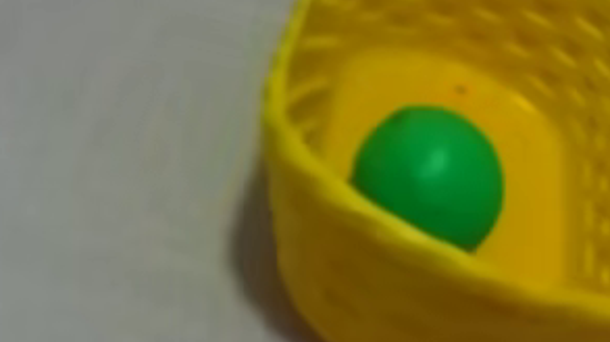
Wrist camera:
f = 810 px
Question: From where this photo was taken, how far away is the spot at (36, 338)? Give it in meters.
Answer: 0.280

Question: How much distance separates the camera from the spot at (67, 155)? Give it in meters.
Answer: 0.333

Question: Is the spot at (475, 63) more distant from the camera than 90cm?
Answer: no

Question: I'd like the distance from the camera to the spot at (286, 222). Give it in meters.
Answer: 0.268

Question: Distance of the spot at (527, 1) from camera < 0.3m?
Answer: no

